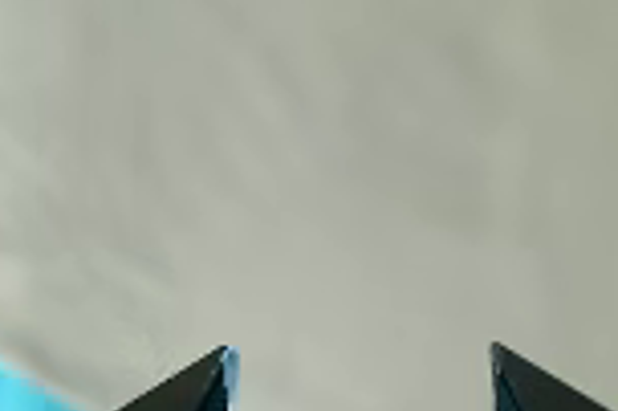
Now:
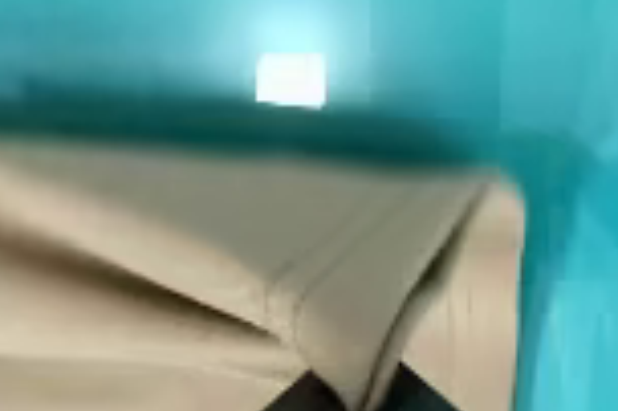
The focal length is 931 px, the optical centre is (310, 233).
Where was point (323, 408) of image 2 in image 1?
on the gripper
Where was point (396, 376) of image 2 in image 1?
on the gripper
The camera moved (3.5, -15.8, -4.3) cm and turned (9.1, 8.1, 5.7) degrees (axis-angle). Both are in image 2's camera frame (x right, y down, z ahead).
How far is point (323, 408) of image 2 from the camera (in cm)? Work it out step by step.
Match in image 1: it moves with the camera, so can't triangulate
Depth ~ 13.5 cm
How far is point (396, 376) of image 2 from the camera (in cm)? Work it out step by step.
Match in image 1: it moves with the camera, so can't triangulate
Depth ~ 14.9 cm
